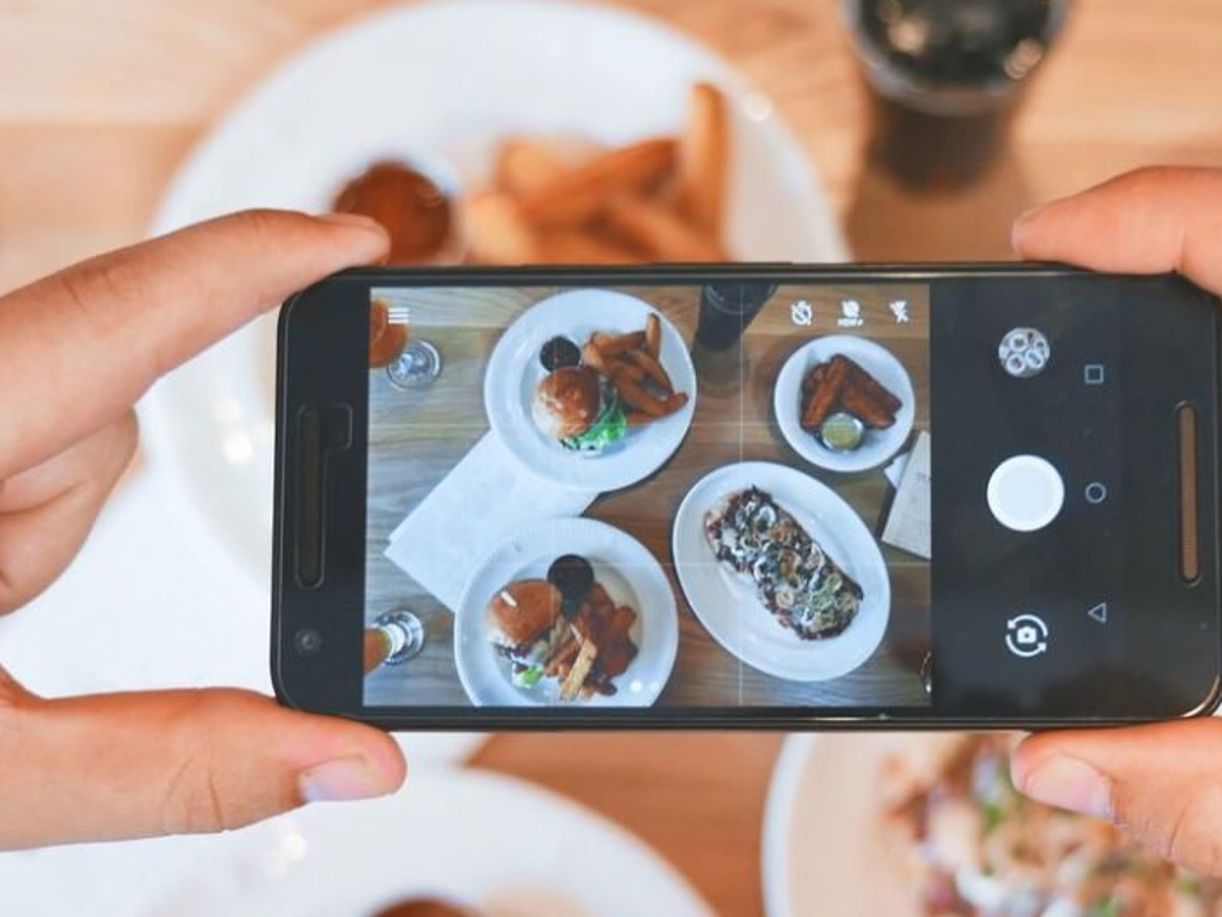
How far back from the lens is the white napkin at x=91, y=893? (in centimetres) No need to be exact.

76

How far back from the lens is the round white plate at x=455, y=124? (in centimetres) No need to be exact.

79

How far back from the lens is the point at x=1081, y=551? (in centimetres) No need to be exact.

57

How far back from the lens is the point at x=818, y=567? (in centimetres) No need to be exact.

58

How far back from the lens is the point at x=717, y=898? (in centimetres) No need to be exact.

76

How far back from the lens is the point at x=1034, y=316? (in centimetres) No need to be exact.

58

